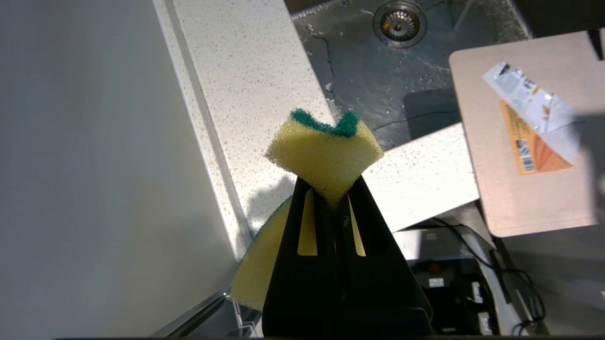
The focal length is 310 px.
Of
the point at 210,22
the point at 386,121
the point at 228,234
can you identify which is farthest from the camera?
the point at 386,121

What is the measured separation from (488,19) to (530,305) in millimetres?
898

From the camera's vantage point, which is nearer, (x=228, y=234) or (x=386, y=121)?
(x=228, y=234)

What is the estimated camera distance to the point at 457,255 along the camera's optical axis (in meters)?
1.016

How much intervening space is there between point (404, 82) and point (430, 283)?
2.322 feet

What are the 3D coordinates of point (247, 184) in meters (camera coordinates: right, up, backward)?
(-0.074, -0.013, -0.390)

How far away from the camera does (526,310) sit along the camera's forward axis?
0.988 meters

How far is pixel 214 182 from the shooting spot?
0.351 m

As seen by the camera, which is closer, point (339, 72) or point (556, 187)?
point (556, 187)

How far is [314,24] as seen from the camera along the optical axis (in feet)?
2.214

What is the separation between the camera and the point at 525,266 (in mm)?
1012

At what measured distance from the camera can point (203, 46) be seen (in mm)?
425

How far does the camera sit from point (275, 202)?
38.5 cm

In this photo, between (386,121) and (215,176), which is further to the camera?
(386,121)

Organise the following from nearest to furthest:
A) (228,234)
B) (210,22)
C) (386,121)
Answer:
(228,234) → (210,22) → (386,121)

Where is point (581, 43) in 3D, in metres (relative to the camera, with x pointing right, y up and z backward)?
(0.365, 0.174, -0.406)

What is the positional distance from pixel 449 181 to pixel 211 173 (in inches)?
11.37

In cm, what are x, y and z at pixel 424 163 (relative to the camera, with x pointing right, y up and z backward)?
(14.9, 1.3, -38.6)

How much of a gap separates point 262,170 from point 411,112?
1.249ft

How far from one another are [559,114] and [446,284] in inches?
30.91

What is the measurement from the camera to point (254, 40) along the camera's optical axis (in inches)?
16.69

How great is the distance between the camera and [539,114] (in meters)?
0.391

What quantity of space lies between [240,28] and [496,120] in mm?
364
